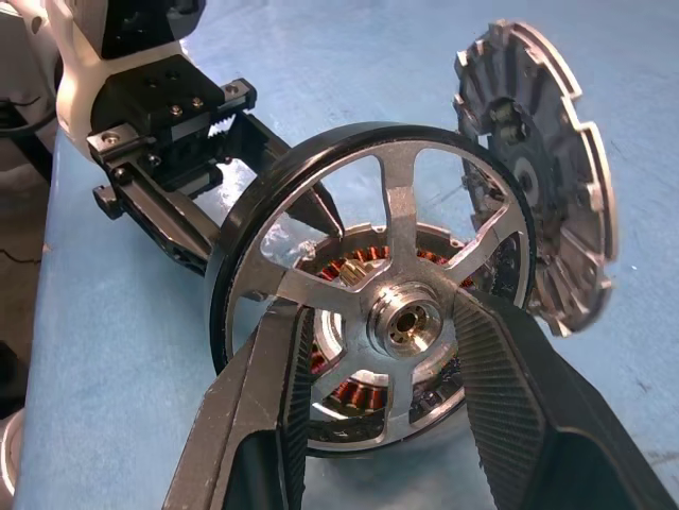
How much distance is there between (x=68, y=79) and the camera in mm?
161

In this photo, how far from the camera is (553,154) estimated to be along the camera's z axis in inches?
4.21

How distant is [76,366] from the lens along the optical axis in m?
0.20

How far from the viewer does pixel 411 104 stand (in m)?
0.32

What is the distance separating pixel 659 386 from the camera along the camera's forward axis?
16.0cm

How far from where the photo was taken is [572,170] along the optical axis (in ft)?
0.33

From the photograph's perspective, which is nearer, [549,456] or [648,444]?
[549,456]

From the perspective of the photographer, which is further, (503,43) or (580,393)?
(503,43)

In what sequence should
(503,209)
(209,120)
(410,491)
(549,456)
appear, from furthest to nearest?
(209,120) → (410,491) → (503,209) → (549,456)

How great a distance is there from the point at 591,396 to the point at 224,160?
0.18 m

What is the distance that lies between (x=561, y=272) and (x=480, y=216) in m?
0.03

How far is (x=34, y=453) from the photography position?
17.0cm

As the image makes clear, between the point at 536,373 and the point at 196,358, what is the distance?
0.525ft

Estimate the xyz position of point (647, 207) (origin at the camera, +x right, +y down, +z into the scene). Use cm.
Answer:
(16.5, -2.6, 21.8)

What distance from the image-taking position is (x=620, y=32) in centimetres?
34.8

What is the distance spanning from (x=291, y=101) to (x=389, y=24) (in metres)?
0.16

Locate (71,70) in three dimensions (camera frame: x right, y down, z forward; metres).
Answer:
(-0.102, -0.072, 0.160)

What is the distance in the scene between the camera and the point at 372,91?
1.103 feet

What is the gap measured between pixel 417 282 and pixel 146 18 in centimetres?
14.5

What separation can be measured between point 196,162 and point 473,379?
15.5 centimetres

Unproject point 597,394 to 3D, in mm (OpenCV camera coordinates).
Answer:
(40, 21, 63)

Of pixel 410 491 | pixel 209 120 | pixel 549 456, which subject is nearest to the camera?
pixel 549 456
